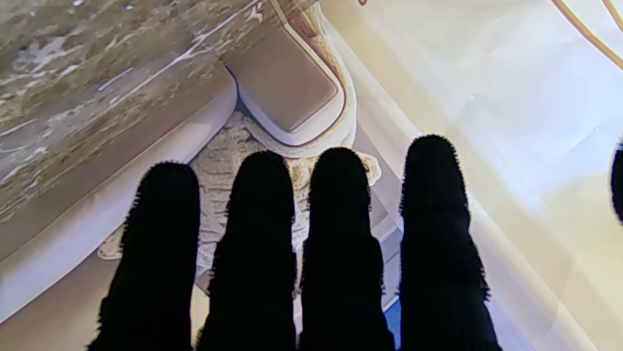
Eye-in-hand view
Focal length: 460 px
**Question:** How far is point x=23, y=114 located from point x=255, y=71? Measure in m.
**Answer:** 0.302

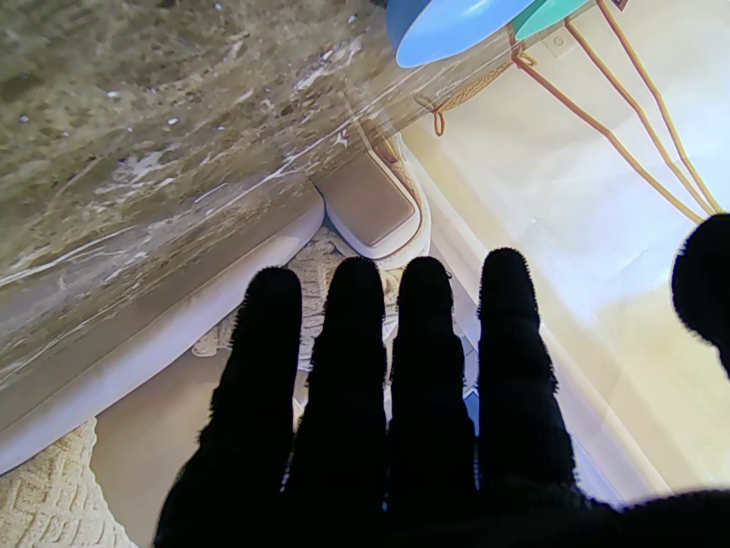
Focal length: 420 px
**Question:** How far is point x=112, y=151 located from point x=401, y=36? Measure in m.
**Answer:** 0.128

